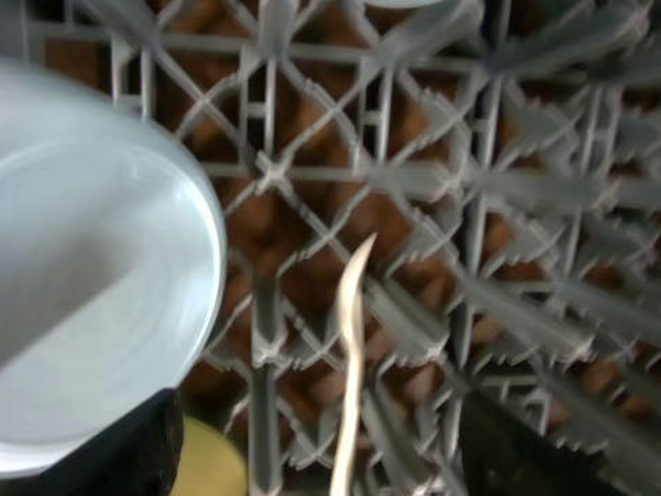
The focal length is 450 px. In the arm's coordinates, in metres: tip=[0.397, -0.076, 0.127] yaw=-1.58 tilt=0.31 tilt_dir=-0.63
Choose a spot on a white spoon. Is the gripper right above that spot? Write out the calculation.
White spoon: at (353, 350)
Spot straight below the gripper: (287, 312)
Gap right in the image ≈ 0.037 m
Gap up in the image ≈ -0.039 m
Image right, in the arm's axes = (cos(yaw), sin(yaw)) = (cos(-1.58), sin(-1.58)) = (-0.009, -1.000)
Image up, in the arm's axes = (-sin(yaw), cos(yaw)) = (1.000, -0.009)
Move = gap right · image right + gap up · image up = 0.037 · (-0.009, -1.000) + (-0.039) · (1.000, -0.009) = (-0.039, -0.037) m
Target = tip + move = (0.397, -0.076) + (-0.039, -0.037) = (0.358, -0.113) m
Distance to move = √((-0.039)² + (-0.037)²) = 0.054 m
Lined up (within 0.02 m)? 0.054 ≥ 0.02, so no
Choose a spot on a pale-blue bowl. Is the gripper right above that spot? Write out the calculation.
Pale-blue bowl: at (36, 276)
Spot straight below the gripper: (287, 312)
Gap right in the image ≈ -0.063 m
Gap up in the image ≈ 0.025 m
Image right, in the arm's axes = (cos(yaw), sin(yaw)) = (cos(-1.58), sin(-1.58)) = (-0.009, -1.000)
Image up, in the arm's axes = (-sin(yaw), cos(yaw)) = (1.000, -0.009)
Move = gap right · image right + gap up · image up = -0.063 · (-0.009, -1.000) + 0.025 · (1.000, -0.009) = (0.026, 0.063) m
Target = tip + move = (0.397, -0.076) + (0.026, 0.063) = (0.423, -0.013) m
Distance to move = √(0.026² + 0.063²) = 0.068 m
Lined up (within 0.02 m)? 0.068 ≥ 0.02, so no
